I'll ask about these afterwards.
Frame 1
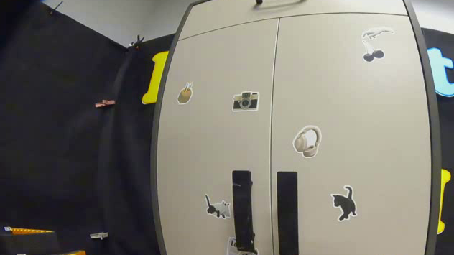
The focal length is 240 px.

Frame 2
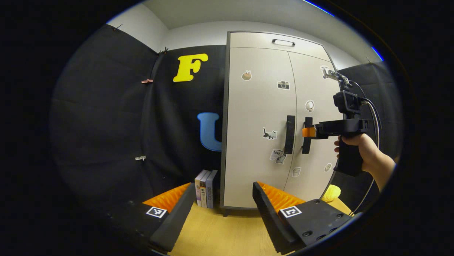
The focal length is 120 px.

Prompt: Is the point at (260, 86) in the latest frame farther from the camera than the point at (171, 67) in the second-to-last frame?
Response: nope

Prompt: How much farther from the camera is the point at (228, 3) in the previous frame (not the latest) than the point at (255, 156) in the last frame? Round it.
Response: 4 inches

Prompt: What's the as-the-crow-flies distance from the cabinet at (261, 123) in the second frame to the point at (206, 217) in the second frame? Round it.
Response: 26 inches

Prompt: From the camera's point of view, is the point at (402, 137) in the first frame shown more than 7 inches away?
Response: yep

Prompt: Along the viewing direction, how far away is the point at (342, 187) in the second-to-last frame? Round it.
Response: 12 inches

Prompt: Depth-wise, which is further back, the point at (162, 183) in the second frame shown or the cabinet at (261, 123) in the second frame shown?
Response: the point at (162, 183) in the second frame shown

